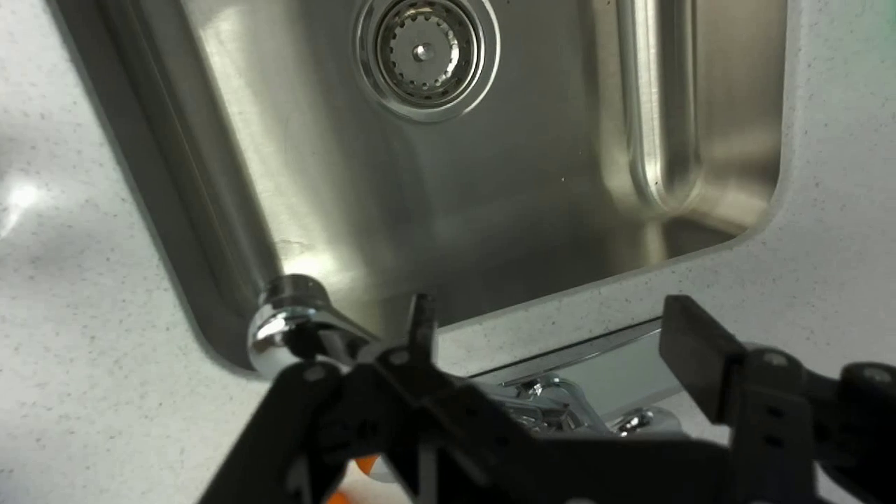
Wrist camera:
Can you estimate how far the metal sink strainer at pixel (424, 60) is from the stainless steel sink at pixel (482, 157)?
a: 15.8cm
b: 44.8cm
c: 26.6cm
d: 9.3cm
d
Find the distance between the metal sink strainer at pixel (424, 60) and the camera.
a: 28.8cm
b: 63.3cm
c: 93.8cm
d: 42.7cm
d
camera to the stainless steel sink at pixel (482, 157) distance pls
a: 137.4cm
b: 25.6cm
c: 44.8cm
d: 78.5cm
c
